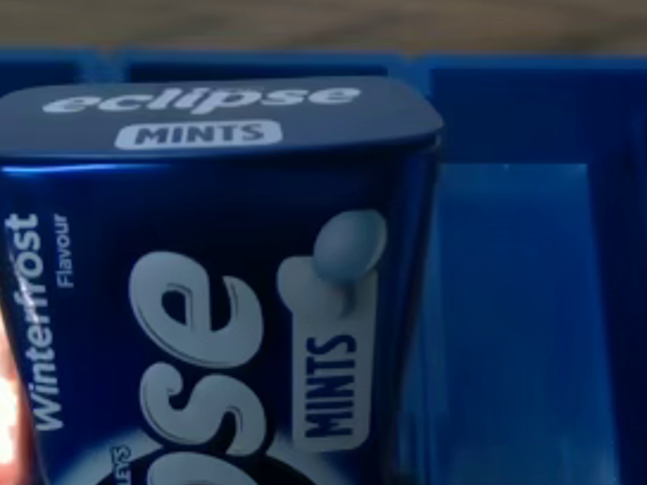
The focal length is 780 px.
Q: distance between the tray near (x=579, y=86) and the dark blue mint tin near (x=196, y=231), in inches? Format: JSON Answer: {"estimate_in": 9.6}
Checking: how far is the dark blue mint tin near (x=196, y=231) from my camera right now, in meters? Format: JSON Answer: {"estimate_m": 0.058}
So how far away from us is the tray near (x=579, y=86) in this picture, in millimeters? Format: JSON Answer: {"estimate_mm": 275}
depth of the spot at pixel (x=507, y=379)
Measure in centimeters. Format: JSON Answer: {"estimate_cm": 31.1}
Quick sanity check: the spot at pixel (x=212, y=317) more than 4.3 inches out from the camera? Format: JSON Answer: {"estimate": false}
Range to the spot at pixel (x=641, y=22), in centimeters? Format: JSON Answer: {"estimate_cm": 36.5}
